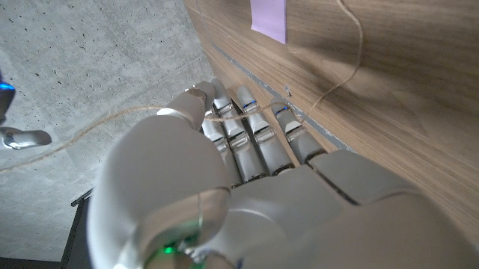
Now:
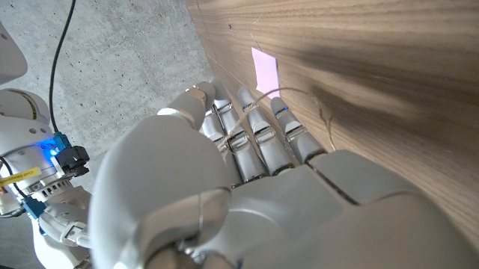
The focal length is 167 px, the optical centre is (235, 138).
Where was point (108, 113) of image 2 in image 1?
[75, 85]
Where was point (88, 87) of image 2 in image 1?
[41, 52]
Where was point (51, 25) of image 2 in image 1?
out of view
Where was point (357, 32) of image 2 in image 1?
out of view
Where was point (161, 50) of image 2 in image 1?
[128, 0]
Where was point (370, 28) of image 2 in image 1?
out of view
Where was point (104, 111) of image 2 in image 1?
[69, 82]
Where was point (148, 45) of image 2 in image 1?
out of view
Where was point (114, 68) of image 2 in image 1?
[71, 25]
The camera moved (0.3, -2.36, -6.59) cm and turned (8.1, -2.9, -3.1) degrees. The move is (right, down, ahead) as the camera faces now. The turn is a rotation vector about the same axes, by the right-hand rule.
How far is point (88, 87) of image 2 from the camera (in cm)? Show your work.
Same point in image 1: (41, 52)
Lens distortion: small, but non-square pixels can throw off triangulation
Estimated depth ≈ 70.7 cm
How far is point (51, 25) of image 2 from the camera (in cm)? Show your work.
Same point in image 1: out of view, so can't triangulate
Estimated depth ≈ 58.3 cm
